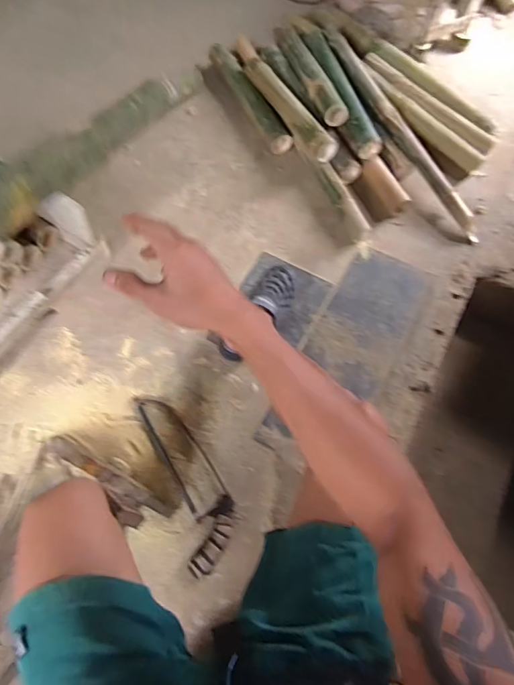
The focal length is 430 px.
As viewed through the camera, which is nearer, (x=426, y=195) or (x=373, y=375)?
(x=373, y=375)

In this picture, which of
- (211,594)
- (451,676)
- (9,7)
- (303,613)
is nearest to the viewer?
(451,676)

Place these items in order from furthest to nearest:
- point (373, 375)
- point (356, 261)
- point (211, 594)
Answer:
point (356, 261) → point (373, 375) → point (211, 594)

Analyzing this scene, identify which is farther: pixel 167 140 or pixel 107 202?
pixel 167 140

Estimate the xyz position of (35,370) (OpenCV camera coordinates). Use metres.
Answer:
(-0.515, 0.065, 1.009)

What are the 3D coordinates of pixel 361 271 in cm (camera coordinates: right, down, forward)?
(27.8, -19.0, 115.7)

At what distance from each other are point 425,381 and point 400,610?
30.56 inches

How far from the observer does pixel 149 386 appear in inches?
39.57

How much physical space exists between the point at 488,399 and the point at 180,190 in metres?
1.120

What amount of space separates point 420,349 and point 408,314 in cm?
10.1

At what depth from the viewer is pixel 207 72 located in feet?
4.442

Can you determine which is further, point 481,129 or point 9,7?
point 9,7

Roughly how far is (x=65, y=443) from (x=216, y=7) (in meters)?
1.593

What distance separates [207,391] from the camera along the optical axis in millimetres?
1006

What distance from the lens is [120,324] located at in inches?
43.02

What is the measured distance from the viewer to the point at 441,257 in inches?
45.83

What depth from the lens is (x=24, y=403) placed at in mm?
977

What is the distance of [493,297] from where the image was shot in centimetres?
126.4

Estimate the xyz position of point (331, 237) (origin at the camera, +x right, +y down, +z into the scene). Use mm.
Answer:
(205, -291, 1204)

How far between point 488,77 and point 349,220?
92.5cm

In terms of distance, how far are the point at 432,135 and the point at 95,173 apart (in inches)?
38.73

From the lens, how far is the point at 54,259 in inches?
42.79

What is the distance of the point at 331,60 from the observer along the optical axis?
126.8 centimetres
